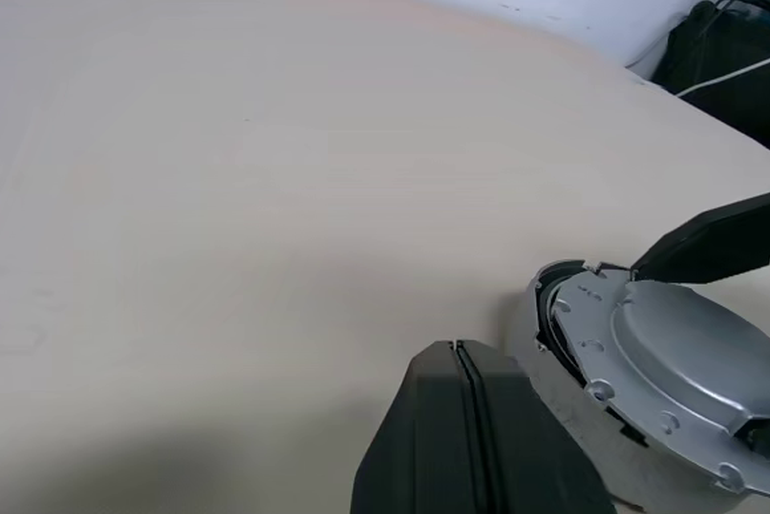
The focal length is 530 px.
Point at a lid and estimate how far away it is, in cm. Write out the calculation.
Location: (733, 239)
Opposite edges: (730, 205), (749, 270)
Size in the image = sqrt((749 - 730)**2 + (270 - 205)**2) = 68 px
Actual size ~ 2.5 cm
Distance = focal length * actual size / size in the image = 530 * 2.5 / 68 = 19.5 cm
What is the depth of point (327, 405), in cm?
13.7
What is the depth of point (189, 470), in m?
0.11
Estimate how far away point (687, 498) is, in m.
0.14
